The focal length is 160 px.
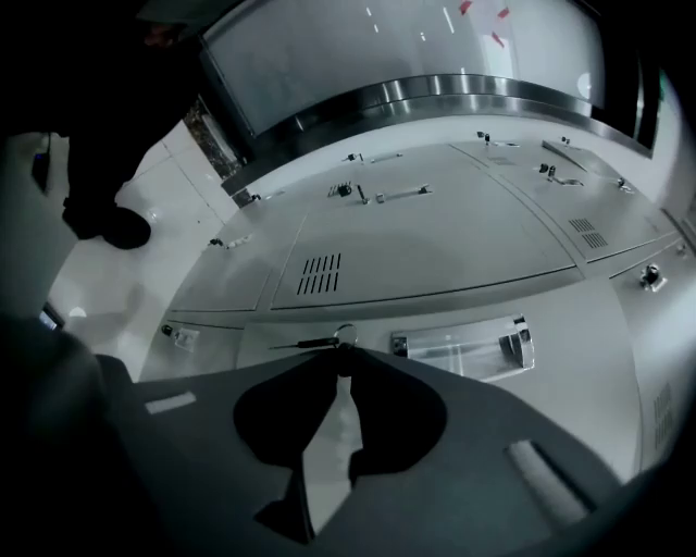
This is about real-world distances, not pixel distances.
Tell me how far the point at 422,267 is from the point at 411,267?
13mm

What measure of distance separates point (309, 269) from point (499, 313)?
0.819 ft

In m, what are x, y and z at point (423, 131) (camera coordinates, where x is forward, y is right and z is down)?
(0.450, 0.273, -0.529)

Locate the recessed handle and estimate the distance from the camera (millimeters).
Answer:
(462, 347), 126 millimeters

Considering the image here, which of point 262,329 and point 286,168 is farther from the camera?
point 286,168

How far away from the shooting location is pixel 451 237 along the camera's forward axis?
20.1 centimetres

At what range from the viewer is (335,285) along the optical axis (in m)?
0.215

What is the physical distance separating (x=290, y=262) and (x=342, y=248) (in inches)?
3.72

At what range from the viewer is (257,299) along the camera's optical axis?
0.247 m

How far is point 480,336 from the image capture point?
0.409 ft

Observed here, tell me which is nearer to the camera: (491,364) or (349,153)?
(491,364)

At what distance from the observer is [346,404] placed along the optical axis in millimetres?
129

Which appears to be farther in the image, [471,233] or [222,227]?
[222,227]

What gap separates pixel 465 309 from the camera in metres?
0.144

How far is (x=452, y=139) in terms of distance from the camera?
447 millimetres

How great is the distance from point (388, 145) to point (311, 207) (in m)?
0.407

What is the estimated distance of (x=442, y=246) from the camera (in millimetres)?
198

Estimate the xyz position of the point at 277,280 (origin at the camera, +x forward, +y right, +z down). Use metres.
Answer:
(0.259, -0.117, 0.006)
